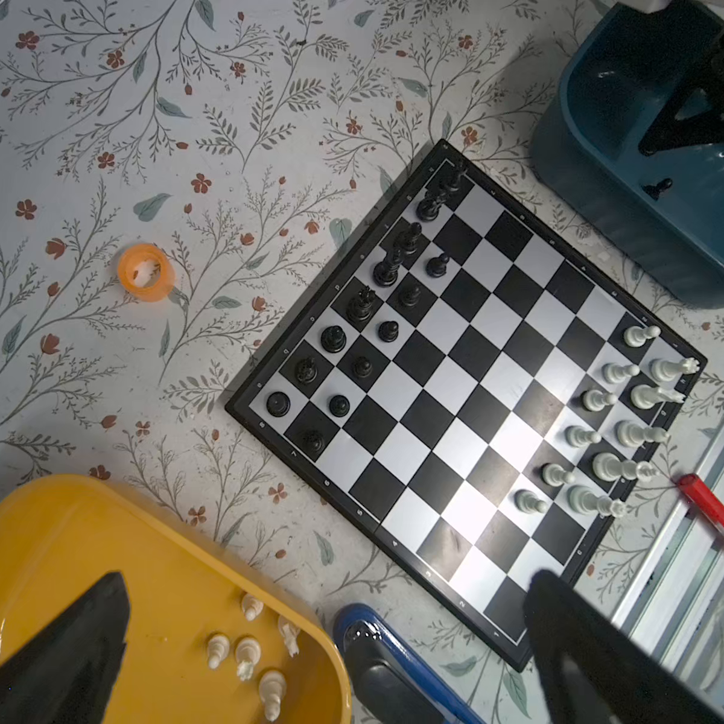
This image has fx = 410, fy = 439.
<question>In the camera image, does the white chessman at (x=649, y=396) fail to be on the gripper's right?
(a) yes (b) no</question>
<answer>(b) no</answer>
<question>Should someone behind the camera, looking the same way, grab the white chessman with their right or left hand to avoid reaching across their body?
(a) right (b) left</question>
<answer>(a) right</answer>
